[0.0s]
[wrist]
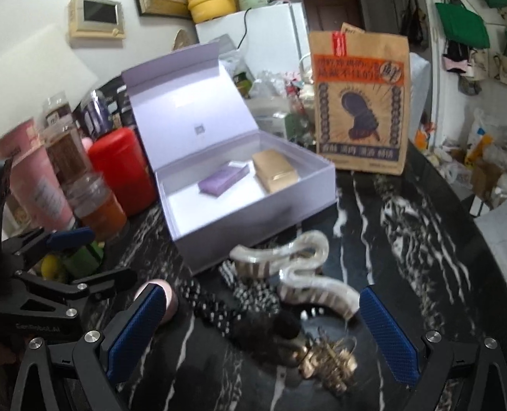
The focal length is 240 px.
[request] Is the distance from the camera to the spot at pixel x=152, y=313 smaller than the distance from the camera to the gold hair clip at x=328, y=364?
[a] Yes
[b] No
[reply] a
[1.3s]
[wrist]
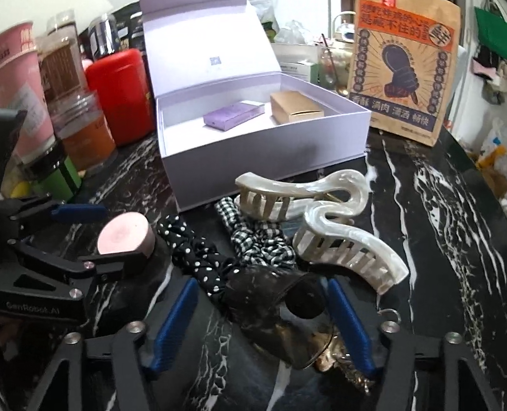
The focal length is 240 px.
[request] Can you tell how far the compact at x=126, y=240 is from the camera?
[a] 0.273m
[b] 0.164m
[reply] b
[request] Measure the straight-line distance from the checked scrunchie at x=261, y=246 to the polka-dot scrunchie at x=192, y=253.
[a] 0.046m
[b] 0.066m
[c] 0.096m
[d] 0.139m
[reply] a
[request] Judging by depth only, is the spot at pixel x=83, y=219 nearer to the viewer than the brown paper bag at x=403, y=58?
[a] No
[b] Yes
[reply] b
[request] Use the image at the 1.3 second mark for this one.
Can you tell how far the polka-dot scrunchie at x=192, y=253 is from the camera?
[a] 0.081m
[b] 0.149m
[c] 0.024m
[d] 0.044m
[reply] b
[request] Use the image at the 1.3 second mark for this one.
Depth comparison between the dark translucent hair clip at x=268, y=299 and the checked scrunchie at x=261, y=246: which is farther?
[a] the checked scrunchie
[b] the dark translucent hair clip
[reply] a
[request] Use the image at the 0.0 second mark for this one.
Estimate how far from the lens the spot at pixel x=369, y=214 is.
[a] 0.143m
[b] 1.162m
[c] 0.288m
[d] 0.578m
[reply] c
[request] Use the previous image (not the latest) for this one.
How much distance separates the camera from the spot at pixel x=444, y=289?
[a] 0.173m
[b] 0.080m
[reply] a
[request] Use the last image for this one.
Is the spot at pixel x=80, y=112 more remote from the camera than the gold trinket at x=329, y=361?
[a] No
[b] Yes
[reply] b
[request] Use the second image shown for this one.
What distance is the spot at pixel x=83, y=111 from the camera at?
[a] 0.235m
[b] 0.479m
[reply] a
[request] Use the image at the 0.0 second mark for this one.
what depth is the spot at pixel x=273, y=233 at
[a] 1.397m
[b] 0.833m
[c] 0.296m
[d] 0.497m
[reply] c
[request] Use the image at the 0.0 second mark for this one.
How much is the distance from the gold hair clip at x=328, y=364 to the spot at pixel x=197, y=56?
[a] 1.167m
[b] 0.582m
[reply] b
